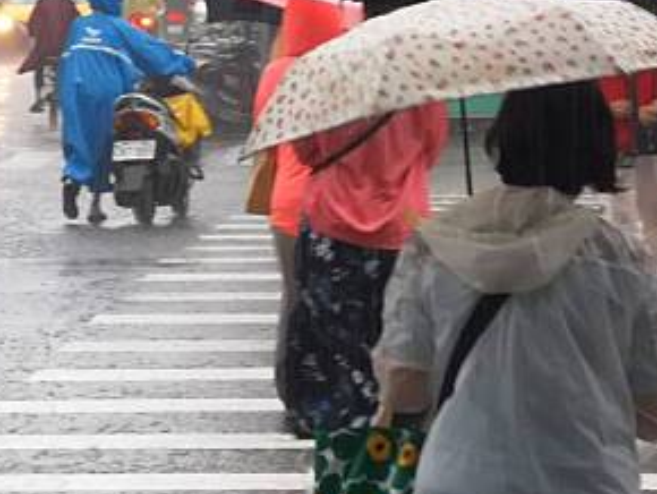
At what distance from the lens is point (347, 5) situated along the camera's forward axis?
9227 mm

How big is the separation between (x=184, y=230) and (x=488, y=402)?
14140mm

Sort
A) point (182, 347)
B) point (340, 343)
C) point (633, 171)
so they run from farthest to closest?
point (633, 171)
point (182, 347)
point (340, 343)

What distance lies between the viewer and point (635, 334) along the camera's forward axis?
4.26 m

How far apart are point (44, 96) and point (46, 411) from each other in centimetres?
1953

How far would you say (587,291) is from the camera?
164 inches

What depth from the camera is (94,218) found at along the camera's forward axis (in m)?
18.5

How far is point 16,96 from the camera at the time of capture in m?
36.5

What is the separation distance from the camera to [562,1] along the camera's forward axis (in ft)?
15.3

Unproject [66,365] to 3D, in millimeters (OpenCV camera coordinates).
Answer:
(-1202, 545, 11595)

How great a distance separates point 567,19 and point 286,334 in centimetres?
346

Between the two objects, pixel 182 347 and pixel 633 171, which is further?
pixel 633 171

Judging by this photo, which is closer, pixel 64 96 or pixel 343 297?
pixel 343 297

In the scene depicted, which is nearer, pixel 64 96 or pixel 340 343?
pixel 340 343

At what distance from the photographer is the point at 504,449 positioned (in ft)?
13.4

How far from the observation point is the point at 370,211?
746 cm

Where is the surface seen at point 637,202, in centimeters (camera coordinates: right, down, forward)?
(159, -23, 1291)

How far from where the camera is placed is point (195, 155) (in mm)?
19397

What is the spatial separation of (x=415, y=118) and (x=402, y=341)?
3584mm

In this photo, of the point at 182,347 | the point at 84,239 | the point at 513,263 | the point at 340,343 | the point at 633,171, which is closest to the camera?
the point at 513,263

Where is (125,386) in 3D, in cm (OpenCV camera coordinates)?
(-88, 61, 1100)

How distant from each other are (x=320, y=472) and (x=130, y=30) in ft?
37.7

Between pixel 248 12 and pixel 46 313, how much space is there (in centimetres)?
295
